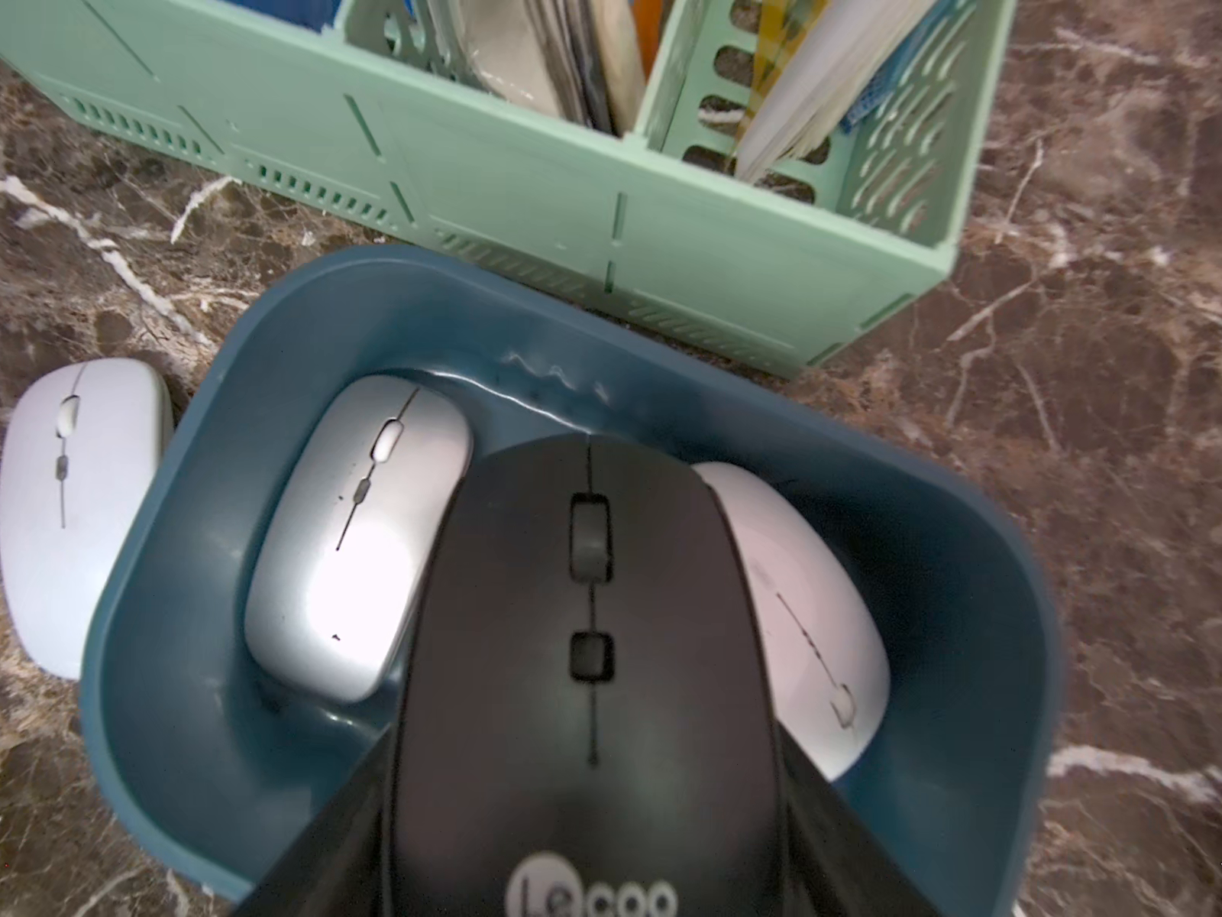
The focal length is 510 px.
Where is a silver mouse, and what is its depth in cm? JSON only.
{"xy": [388, 453], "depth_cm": 18.0}
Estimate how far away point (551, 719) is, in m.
0.07
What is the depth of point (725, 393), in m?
0.14
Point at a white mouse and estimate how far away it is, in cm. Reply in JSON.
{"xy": [87, 434], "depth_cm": 18.3}
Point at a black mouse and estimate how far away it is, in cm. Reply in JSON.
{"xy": [586, 766], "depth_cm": 6.9}
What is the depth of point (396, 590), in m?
0.17
